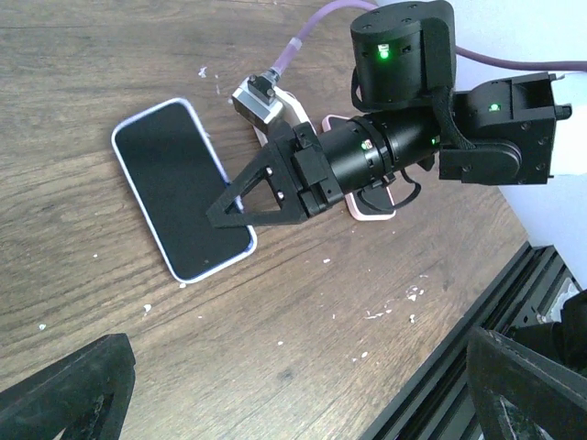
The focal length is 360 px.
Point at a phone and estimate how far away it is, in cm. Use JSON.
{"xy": [174, 171], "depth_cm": 32.1}
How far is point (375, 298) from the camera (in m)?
0.412
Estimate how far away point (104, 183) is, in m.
0.303
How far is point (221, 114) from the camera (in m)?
0.402
